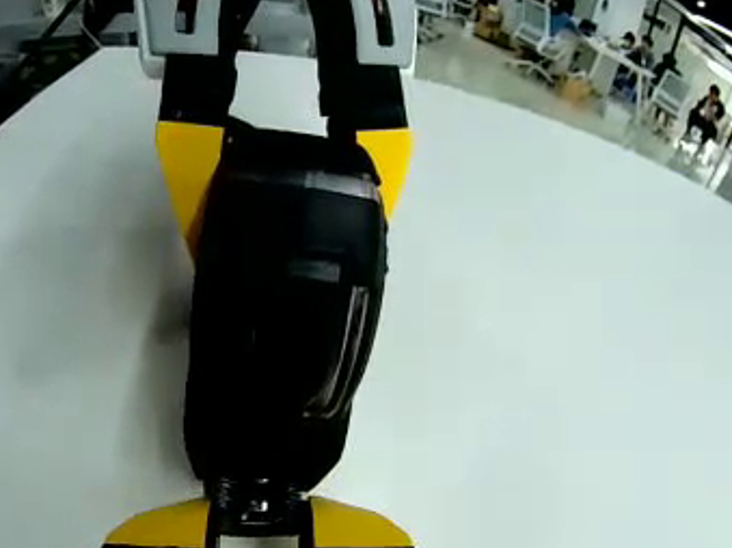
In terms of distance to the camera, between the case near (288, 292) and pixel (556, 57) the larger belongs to pixel (556, 57).
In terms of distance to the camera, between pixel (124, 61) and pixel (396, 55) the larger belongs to pixel (124, 61).
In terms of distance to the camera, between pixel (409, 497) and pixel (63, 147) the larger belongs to pixel (63, 147).
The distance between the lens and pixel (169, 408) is 5.5 inches.
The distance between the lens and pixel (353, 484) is 5.5 inches.
